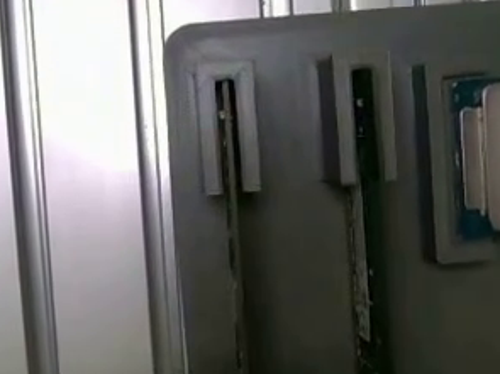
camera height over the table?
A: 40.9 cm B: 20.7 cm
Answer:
B: 20.7 cm
